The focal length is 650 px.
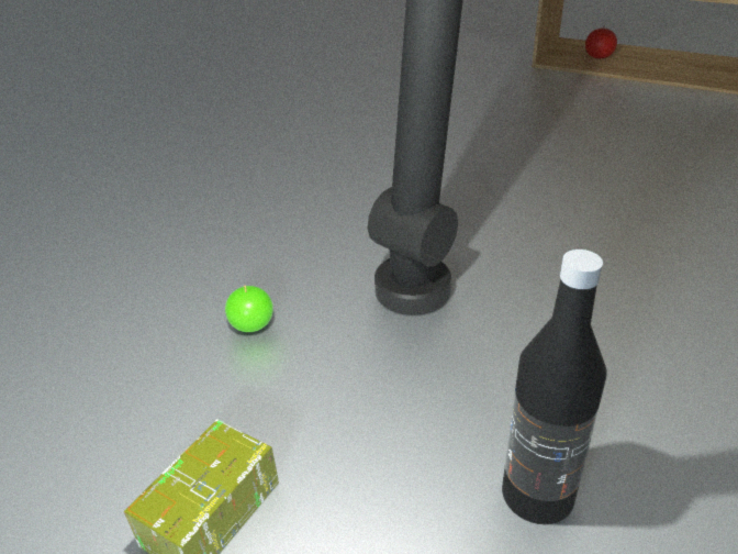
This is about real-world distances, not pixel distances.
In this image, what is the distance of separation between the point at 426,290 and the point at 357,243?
207 mm

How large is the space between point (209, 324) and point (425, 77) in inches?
17.74

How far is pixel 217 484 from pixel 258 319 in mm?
282

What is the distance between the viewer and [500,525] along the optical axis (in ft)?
2.159

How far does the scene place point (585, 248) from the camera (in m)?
1.041

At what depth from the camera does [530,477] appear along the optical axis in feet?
2.038

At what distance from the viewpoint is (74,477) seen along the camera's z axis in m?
0.729

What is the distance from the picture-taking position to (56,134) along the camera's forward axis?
4.837 feet

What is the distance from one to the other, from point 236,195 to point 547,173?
23.34 inches

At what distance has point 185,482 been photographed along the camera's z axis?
0.644 meters

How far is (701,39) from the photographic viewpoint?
1859 mm

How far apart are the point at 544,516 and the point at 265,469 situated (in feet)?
0.939

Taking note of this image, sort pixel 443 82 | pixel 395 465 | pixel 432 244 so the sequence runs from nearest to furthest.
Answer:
pixel 395 465
pixel 443 82
pixel 432 244

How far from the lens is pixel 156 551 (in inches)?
24.97

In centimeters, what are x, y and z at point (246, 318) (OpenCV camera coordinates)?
(-16.3, 5.5, 87.6)

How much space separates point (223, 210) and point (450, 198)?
16.20 inches

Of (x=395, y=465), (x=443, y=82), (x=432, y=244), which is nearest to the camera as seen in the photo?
(x=395, y=465)

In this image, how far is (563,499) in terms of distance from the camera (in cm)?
63.6

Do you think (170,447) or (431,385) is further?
(431,385)

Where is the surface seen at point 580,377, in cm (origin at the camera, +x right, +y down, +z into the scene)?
(17.7, 8.4, 54.2)

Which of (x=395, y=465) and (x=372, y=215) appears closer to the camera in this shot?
(x=395, y=465)

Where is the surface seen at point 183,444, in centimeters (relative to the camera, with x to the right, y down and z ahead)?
(-21.3, 19.3, 75.9)
